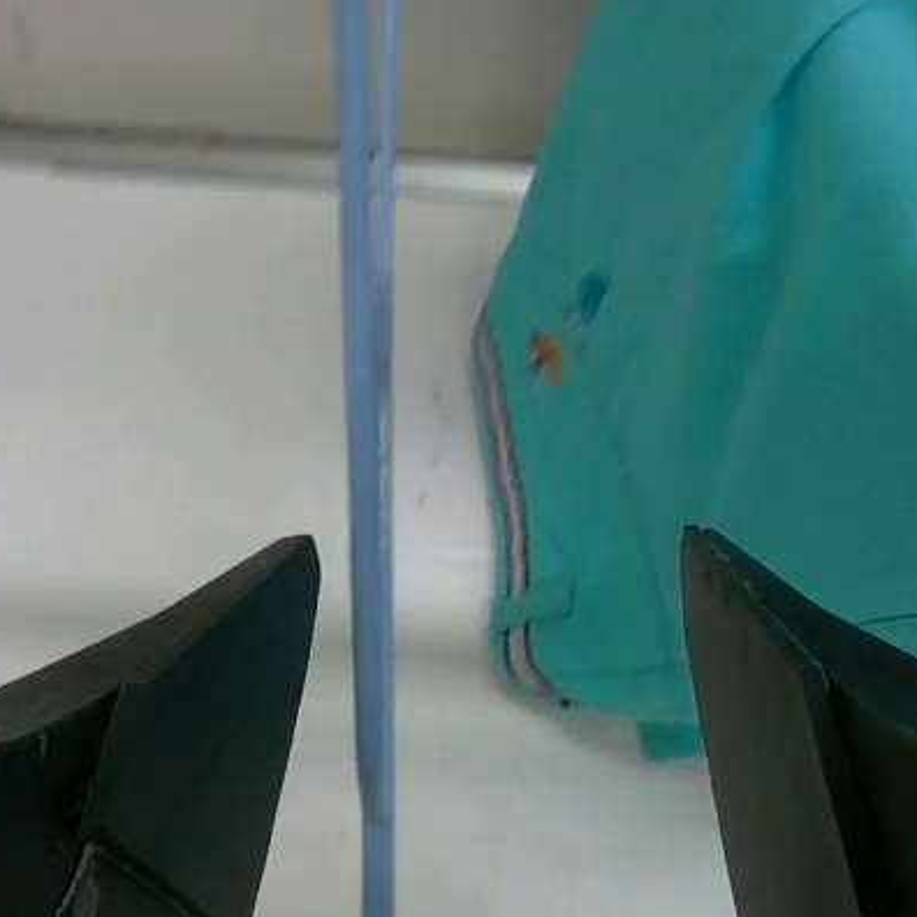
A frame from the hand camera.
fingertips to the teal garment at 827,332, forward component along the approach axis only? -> 0.076 metres
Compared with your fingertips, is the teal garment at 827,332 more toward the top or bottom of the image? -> top
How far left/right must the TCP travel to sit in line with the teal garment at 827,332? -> 0.076 metres right
